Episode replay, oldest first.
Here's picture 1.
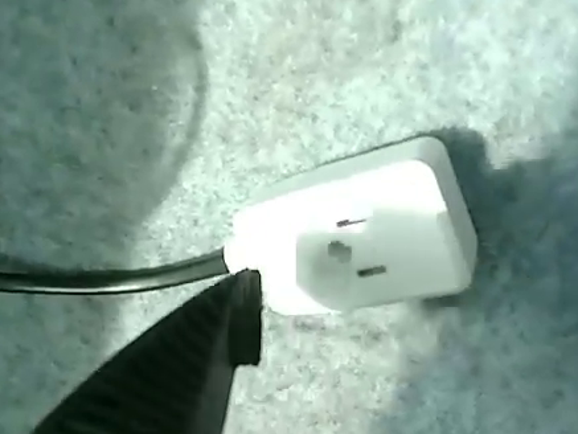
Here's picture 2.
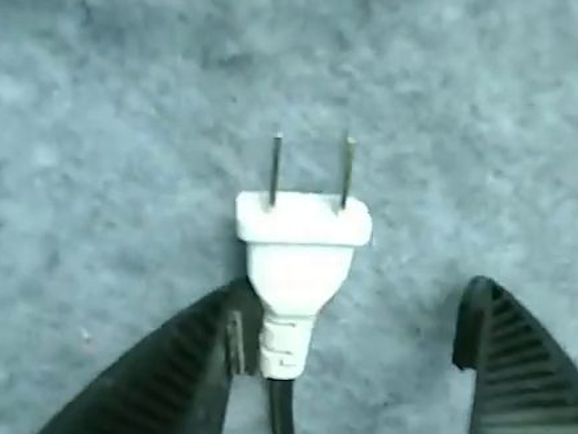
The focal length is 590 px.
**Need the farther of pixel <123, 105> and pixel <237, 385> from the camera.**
Probably pixel <237, 385>.

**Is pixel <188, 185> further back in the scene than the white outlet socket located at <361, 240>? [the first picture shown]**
yes

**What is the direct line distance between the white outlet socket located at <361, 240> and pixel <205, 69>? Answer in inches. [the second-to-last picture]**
Looks like 2.2 inches.

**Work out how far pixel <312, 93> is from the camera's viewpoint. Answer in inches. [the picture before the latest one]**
Looks like 5.5 inches.

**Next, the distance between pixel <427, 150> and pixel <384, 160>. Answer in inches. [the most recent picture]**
roughly 0.3 inches

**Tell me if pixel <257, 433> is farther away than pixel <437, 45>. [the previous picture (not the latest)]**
yes

